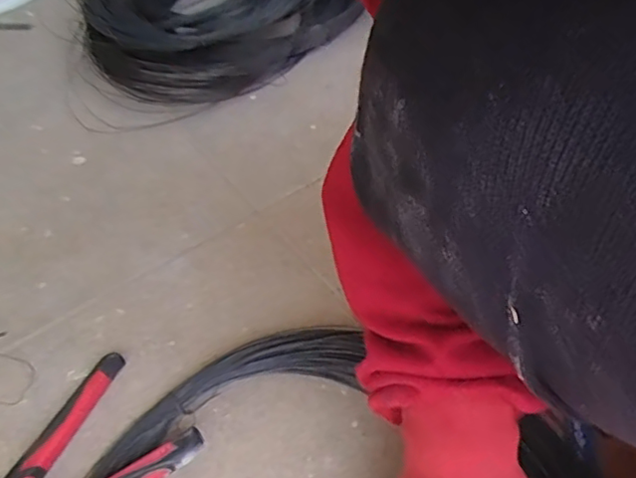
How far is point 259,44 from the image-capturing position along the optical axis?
67.5cm

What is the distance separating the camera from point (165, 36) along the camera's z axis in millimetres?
693

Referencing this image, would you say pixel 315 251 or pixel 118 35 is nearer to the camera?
pixel 315 251

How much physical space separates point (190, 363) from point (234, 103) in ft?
1.046

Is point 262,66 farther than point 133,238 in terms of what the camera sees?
Yes

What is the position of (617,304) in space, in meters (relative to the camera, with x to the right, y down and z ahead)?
(0.068, 0.015, 0.139)

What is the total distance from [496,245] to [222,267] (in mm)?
422

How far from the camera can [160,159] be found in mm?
631

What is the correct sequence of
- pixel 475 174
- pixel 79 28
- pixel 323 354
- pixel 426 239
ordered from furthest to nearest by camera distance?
pixel 79 28
pixel 323 354
pixel 426 239
pixel 475 174

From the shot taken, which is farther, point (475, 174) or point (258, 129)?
point (258, 129)

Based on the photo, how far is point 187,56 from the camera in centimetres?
66.0

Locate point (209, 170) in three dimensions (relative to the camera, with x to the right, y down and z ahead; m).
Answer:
(-0.114, -0.072, 0.625)

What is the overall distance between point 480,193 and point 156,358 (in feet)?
1.323

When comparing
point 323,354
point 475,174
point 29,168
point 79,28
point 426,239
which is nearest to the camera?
point 475,174

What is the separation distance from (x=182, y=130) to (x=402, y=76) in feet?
1.757

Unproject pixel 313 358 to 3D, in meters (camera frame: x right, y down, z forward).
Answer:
(-0.004, 0.089, 0.451)

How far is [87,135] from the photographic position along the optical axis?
662 millimetres

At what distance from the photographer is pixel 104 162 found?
63.6 centimetres

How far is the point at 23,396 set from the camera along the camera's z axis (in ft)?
1.535

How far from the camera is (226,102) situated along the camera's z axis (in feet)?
2.216

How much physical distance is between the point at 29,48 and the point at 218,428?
600mm

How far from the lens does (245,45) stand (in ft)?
2.197

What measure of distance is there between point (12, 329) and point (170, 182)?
20.2cm
